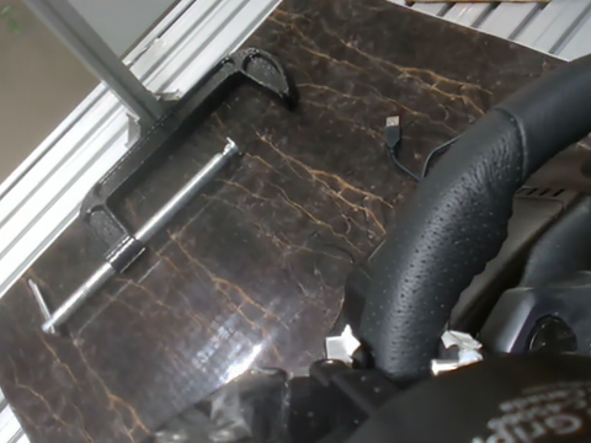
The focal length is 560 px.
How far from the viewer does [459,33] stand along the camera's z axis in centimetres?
58.3

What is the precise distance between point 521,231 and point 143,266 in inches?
16.24

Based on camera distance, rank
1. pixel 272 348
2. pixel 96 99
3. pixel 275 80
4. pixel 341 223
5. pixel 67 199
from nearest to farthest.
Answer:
pixel 272 348, pixel 341 223, pixel 275 80, pixel 67 199, pixel 96 99

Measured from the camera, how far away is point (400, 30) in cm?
61.8

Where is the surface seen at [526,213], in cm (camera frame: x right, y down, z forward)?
(13.3, -0.5, 32.2)

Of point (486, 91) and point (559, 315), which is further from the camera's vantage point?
point (486, 91)

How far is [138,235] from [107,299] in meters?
0.075

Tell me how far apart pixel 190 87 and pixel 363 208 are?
0.289 m

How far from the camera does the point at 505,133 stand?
21.2 centimetres

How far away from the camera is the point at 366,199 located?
529 millimetres

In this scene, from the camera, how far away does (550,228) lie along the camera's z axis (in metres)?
0.298

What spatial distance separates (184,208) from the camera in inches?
24.25

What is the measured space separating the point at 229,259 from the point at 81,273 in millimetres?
186

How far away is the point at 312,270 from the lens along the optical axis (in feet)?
1.691

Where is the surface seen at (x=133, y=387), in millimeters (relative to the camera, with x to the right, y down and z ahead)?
(-153, 157, 530)

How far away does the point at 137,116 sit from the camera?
0.671 meters

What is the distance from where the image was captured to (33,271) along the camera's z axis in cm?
65.9

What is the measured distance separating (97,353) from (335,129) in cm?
33.4

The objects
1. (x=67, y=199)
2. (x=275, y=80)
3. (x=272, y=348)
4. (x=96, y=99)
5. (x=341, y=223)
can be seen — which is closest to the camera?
(x=272, y=348)

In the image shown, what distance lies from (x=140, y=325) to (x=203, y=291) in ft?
0.243

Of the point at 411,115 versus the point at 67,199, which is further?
the point at 67,199

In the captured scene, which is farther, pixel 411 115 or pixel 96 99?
pixel 96 99

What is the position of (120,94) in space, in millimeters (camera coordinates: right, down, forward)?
(-200, -145, 640)
